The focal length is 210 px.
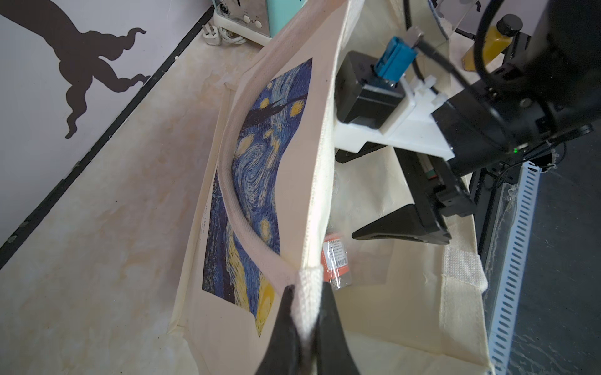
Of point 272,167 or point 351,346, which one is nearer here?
point 272,167

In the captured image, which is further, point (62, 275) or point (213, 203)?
point (62, 275)

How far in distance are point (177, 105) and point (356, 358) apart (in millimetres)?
518

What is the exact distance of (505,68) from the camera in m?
0.14

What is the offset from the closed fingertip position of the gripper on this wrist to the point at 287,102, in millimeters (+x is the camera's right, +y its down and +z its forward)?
(-10, -99, 46)

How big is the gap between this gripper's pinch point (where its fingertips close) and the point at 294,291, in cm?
2.6

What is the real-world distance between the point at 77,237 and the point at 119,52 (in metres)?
0.34

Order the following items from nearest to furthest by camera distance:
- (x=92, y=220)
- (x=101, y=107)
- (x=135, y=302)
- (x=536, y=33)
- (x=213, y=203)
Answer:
(x=536, y=33) → (x=213, y=203) → (x=135, y=302) → (x=92, y=220) → (x=101, y=107)

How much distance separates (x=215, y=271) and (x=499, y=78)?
0.872ft

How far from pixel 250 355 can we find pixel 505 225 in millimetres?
516

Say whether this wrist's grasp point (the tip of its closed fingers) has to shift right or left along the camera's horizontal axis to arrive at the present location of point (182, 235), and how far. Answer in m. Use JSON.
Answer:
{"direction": "left", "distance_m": 0.217}

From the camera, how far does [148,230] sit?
37.9 centimetres

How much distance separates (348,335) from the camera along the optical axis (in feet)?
0.86

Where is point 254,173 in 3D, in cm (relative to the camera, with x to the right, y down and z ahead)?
(-3.6, -0.5, 15.9)

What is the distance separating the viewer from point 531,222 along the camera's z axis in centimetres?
41.8

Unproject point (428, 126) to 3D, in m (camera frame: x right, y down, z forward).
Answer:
(0.086, -0.034, 0.143)

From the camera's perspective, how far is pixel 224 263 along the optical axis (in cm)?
18.1

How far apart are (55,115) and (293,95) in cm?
49.4

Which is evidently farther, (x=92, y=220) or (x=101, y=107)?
(x=101, y=107)

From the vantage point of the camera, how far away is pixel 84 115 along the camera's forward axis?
1.331ft

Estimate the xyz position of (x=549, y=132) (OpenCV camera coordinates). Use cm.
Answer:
(15.9, -2.8, 13.4)

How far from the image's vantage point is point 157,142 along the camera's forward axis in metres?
0.43

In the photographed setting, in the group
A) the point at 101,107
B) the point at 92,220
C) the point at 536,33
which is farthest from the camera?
the point at 101,107

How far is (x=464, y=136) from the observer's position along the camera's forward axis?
14.5cm

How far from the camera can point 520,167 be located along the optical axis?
44.9 centimetres

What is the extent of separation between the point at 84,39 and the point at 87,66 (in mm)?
41

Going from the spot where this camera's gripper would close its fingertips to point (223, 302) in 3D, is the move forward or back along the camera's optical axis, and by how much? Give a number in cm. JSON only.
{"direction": "forward", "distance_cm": 8.1}
